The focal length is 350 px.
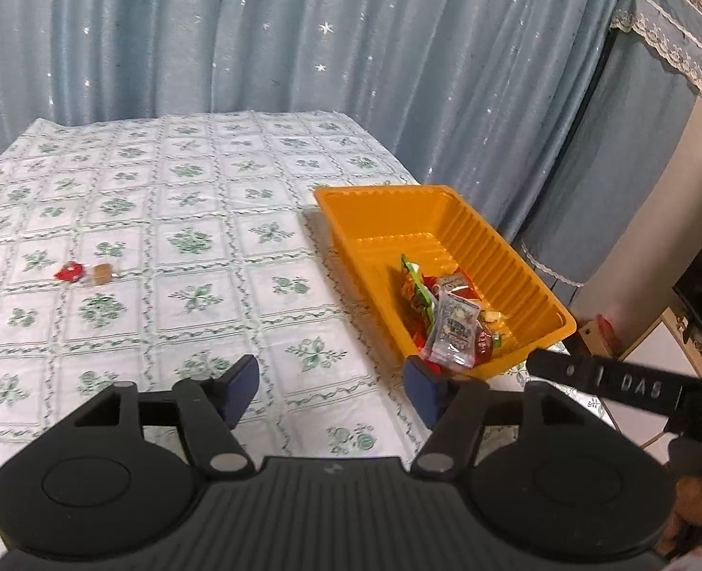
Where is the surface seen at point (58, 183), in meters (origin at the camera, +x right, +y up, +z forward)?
(-0.453, 0.157, 0.392)

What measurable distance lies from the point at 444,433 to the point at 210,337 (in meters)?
0.275

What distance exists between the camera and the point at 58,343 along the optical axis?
0.806 ft

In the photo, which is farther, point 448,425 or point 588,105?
point 588,105

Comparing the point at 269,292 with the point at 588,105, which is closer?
the point at 269,292

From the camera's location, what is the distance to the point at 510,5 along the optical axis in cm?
73.4

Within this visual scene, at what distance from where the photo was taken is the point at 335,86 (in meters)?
0.762

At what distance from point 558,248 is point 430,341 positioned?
1157 mm

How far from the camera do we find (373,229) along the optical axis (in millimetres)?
453

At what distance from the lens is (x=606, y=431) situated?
0.200ft

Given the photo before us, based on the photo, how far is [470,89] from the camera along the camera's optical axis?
95.1 cm

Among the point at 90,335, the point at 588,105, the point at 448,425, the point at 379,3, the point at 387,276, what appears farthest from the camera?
the point at 588,105

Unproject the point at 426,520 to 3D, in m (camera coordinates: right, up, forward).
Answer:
(0.013, -0.038, 0.047)

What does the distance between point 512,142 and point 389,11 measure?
684 mm

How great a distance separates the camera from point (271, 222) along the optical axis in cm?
43.4

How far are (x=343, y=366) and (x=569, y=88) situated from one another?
129.4 centimetres

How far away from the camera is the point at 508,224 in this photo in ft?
4.511

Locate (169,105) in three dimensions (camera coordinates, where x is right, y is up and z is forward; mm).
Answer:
(-390, 392, 623)

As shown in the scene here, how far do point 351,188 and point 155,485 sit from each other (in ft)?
1.312

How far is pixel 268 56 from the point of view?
68.9 cm

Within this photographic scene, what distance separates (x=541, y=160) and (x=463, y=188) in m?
0.342

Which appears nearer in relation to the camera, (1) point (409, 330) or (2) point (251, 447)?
(2) point (251, 447)

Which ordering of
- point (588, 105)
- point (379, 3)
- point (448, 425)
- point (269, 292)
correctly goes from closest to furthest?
point (448, 425), point (269, 292), point (379, 3), point (588, 105)
